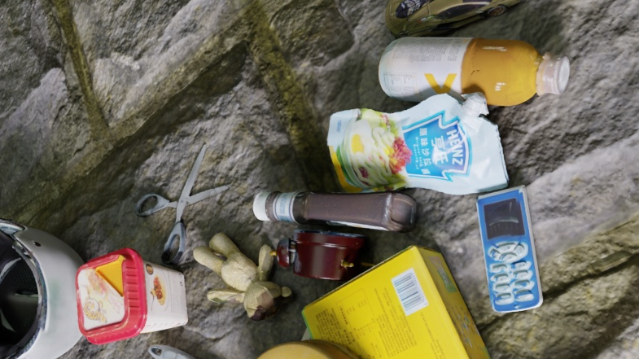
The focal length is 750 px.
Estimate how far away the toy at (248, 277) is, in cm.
94.9
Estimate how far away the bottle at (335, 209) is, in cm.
85.9
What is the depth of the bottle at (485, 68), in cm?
77.4
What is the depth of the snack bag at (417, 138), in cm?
80.5
